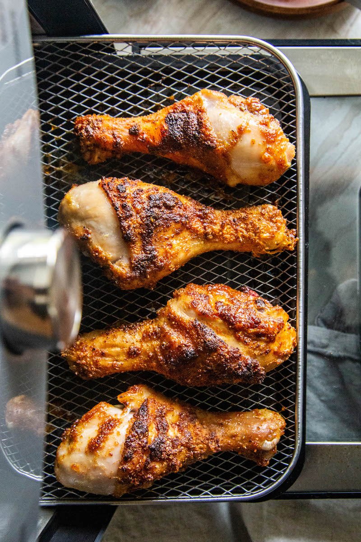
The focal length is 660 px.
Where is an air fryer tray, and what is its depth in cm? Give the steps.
Location: (271, 277)
Endpoints: (151, 39), (203, 498)
Size in pixels = sqrt((203 - 151)^2 + (498 - 39)^2) = 462 px
Actual size ≈ 26.5 cm
Depth = focal length * actual size / size in pixels = 660 * 26.5 / 462 = 37.9 cm
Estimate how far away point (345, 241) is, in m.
0.43
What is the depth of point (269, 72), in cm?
38.1
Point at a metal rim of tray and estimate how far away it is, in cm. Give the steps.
Location: (300, 252)
Endpoints: (228, 37), (254, 499)
Size in pixels = sqrt((254 - 228)^2 + (499 - 37)^2) = 463 px
Actual size ≈ 25.8 cm
Depth = focal length * actual size / size in pixels = 660 * 25.8 / 463 = 36.8 cm
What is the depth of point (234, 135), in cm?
35.6
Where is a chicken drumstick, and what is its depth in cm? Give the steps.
Location: (160, 229)
Endpoints: (60, 221), (295, 239)
Size in pixels = sqrt((295 - 60)^2 + (239 - 221)^2) = 236 px
Actual size ≈ 12.7 cm
Depth = focal length * actual size / size in pixels = 660 * 12.7 / 236 = 35.5 cm
